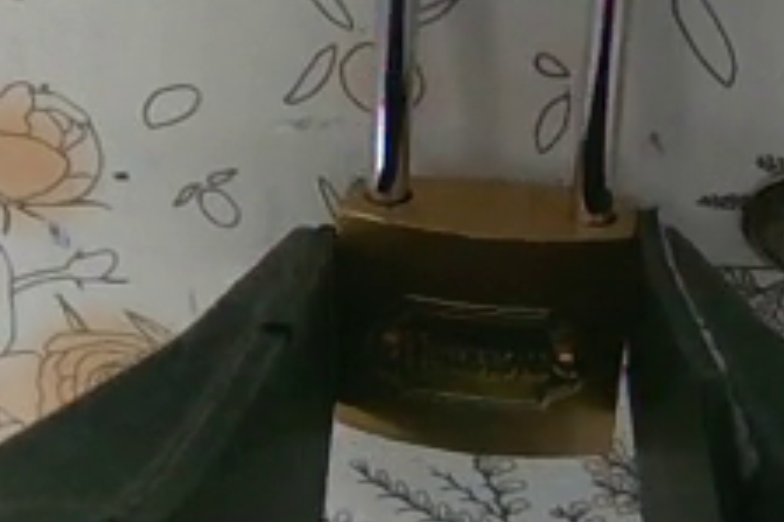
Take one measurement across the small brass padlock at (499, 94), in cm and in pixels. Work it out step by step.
True span: about 2.5 cm
Edge pixels: (376, 94), (614, 94)
Apparent span = 614 - 376 = 238 px
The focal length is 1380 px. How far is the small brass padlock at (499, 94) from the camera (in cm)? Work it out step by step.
Depth = focal length * true span / apparent span = 1380 * 2.5 / 238 = 14.5 cm
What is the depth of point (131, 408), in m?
0.095
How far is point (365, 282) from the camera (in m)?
0.146
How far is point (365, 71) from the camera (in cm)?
14.7
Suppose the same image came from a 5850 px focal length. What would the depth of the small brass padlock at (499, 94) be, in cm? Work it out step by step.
Depth = focal length * true span / apparent span = 5850 * 2.5 / 238 = 61.4 cm
